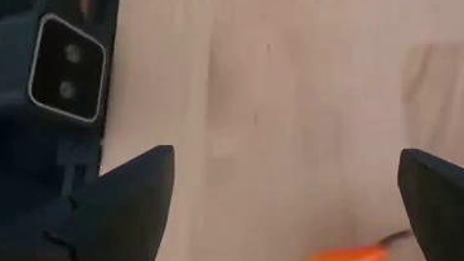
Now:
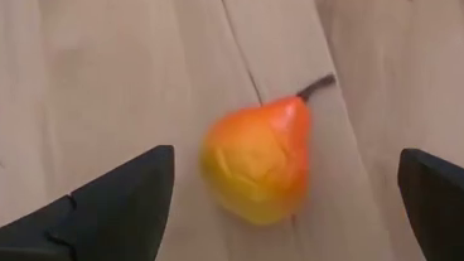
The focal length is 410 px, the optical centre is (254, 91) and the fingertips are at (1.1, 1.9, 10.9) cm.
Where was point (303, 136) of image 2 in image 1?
out of view
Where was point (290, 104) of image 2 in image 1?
[372, 254]
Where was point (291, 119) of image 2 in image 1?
out of view
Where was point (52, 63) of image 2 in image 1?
[208, 168]
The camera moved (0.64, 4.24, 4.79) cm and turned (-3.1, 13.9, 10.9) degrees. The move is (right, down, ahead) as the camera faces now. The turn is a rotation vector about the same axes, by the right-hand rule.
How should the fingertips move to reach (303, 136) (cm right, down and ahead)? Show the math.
In image 1: out of view, so can't triangulate
Depth by eye ≈ 10.7 cm
Right of the camera = (x − centre x) × depth ÷ focal length = (303 − 254) × 10.7 ÷ 410 = 1.3 cm
Down from the camera = (y − centre y) × depth ÷ focal length = (136 − 91) × 10.7 ÷ 410 = 1.2 cm
Offset = (right, down, depth) − fingertips = (1.3, 1.2, 10.7) − (1.1, 1.9, 10.9) = (0.2, -0.7, -0.2) cm
Between the fingers? yes
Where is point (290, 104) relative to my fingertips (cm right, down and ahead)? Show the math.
In image 1: (372, 254)
Lens distortion: small
With the camera's turn undone = (372, 254) rotated by (3.1, -13.9, -10.9) degrees = (293, 208)
Disparity in y = 208 − 104 = 104 px
Pixels from centre = 208 − 91 = 117 px
Depth = (focal length × move down − pixels from centre × move ahead) ÷ disparity = (410 × 4.24 − 117 × 4.79) ÷ 104 = (1738.4 − 560.43) ÷ 104 = 1177.97 ÷ 104 = 11.3 cm
Right of the camera = (x − centre x) × depth ÷ focal length = (290 − 254) × 11.3 ÷ 410 = 1.0 cm
Down from the camera = (y − centre y) × depth ÷ focal length = (104 − 91) × 11.3 ÷ 410 = 0.4 cm
Offset = (right, down, depth) − fingertips = (1.0, 0.4, 11.3) − (1.1, 1.9, 10.9) = (-0.1, -1.5, 0.4) cm
Between the fingers? maybe
